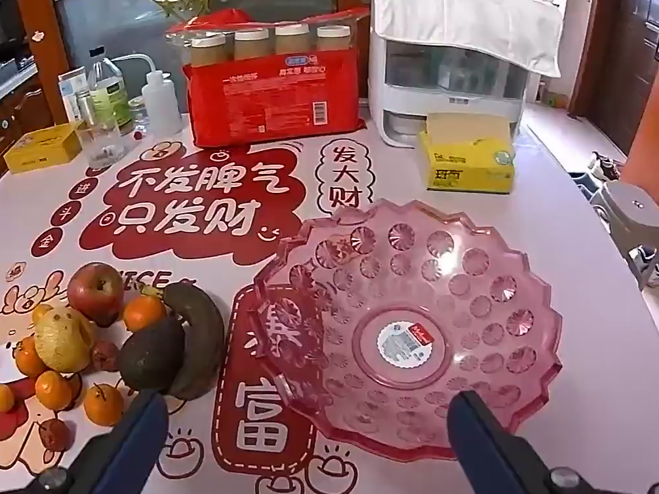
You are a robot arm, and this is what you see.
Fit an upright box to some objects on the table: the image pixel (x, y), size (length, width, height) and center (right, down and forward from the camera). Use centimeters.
1. dark green avocado: [152, 357], [7.4, 4.7, 4.7], [-15.3, 10.3, 33.0] cm

